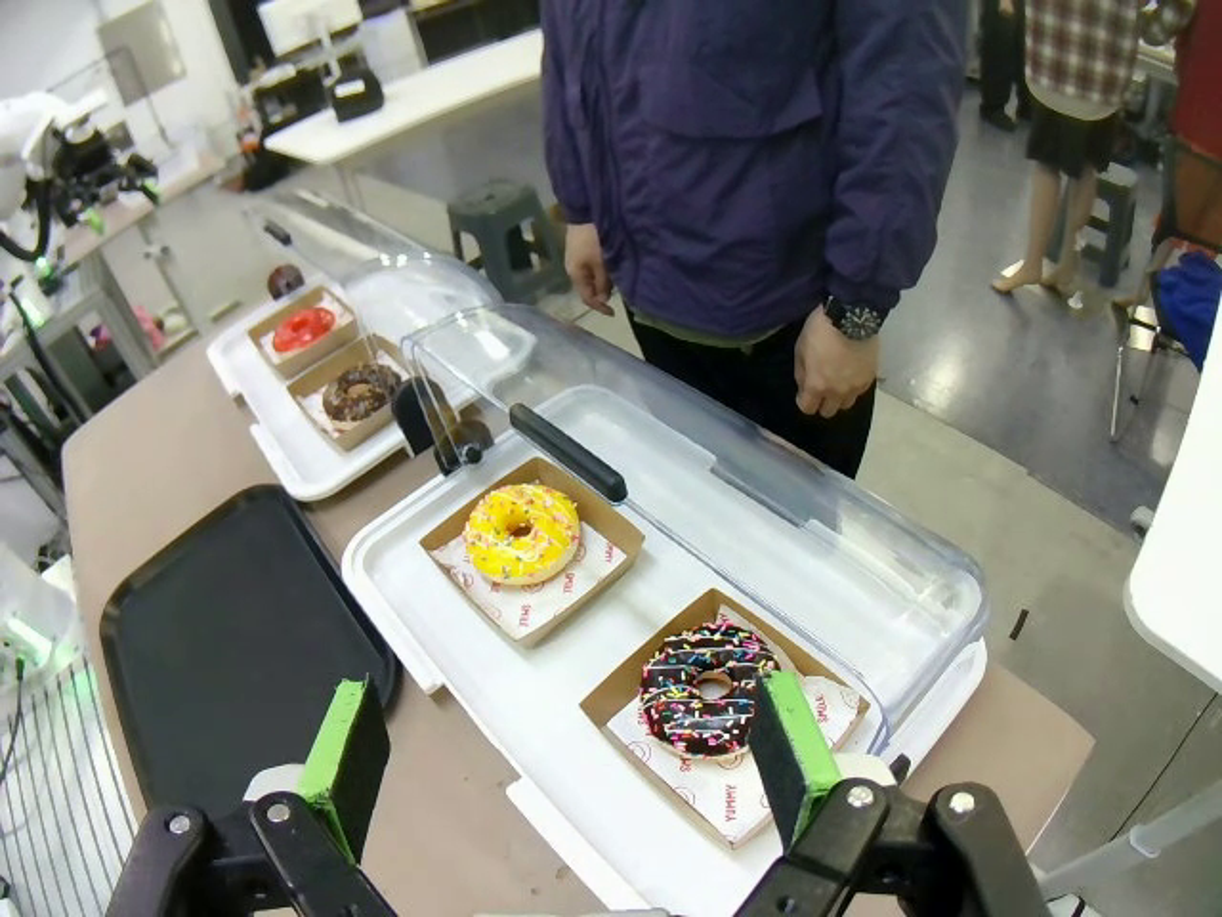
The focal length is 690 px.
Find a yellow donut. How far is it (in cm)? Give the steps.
Location: (524, 530)
Opposite edges: (466, 545), (578, 523)
Apparent size = sqrt((578 - 466)^2 + (545 - 523)^2) = 114 px
Actual size: about 9.2 cm
Distance from the camera = focal length * actual size / apparent size = 690 * 9.2 / 114 = 55.7 cm
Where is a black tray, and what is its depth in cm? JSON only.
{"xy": [235, 631], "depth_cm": 56.1}
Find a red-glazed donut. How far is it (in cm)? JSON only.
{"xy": [302, 325], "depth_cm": 86.5}
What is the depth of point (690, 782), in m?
0.415
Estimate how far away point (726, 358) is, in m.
0.778
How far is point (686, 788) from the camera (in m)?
0.413
